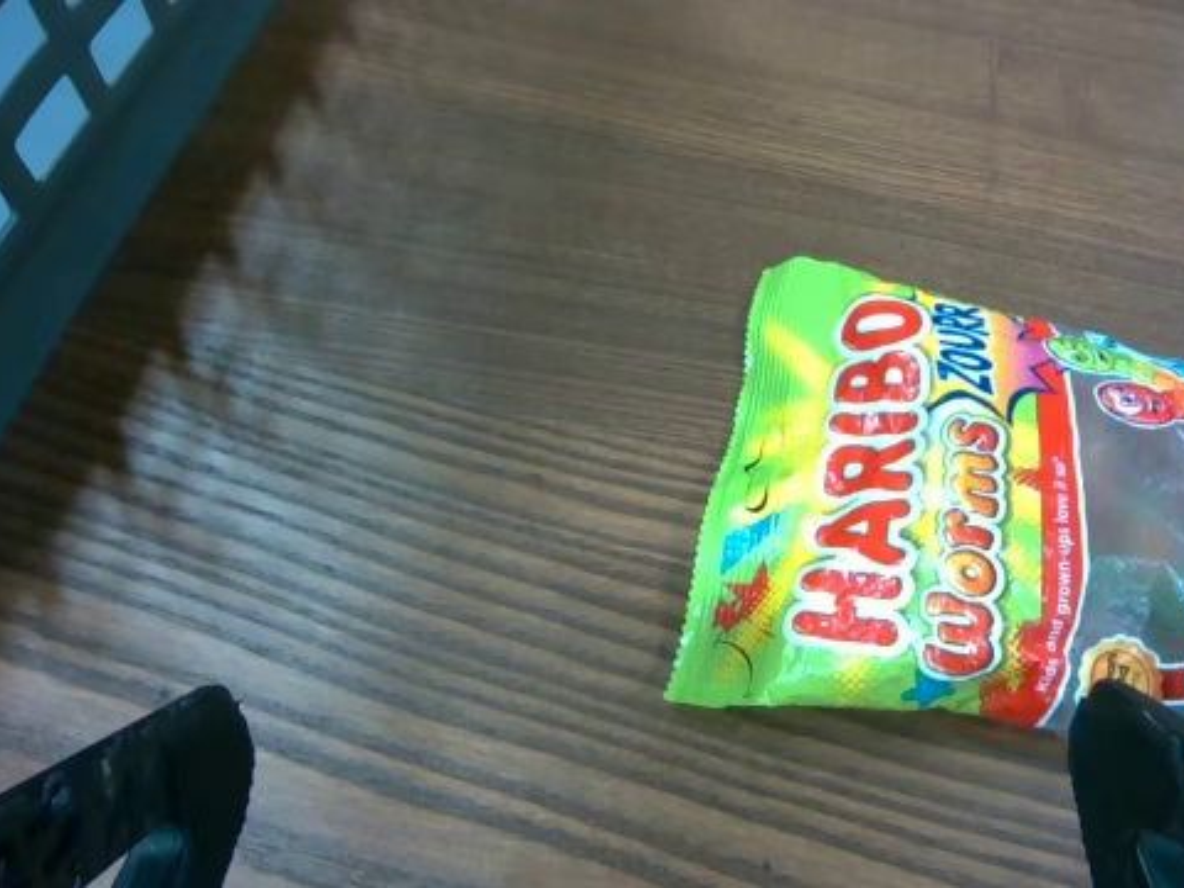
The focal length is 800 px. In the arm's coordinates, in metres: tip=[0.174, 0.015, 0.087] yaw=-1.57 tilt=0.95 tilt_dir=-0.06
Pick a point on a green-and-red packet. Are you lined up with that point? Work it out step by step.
Green-and-red packet: pixel (1034, 509)
Spot straight below the gripper: (624, 797)
Error right in the image: about 0.091 m
Error up in the image: about 0.059 m
Image right, in the arm's axes = (cos(yaw), sin(yaw)) = (cos(-1.57), sin(-1.57)) = (0.001, -1.000)
Image up, in the arm's axes = (-sin(yaw), cos(yaw)) = (1.000, 0.001)
Move = error right * image right + error up * image up = 0.091 * (0.001, -1.000) + 0.059 * (1.000, 0.001) = (0.059, -0.091) m
Goal = tip + move = (0.174, 0.015) + (0.059, -0.091) = (0.233, -0.076) m
Length of the move = sqrt(0.059^2 + (-0.091)^2) = 0.108 m
Lined up (within 0.02 m)? 0.108 >= 0.02, so no
